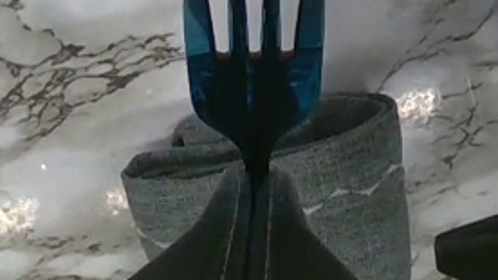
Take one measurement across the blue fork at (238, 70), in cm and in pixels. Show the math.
True span ≈ 2.4 cm
Edge pixels: (188, 70), (320, 70)
Apparent span = 320 − 188 = 132 px
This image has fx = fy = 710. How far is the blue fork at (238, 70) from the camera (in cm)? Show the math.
Depth = focal length × true span / apparent span = 710 × 2.4 / 132 = 12.9 cm
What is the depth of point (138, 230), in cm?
22.8
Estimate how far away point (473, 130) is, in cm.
27.0
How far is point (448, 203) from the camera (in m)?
0.276
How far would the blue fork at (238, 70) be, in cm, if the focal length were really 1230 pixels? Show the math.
Depth = focal length × true span / apparent span = 1230 × 2.4 / 132 = 22.4 cm
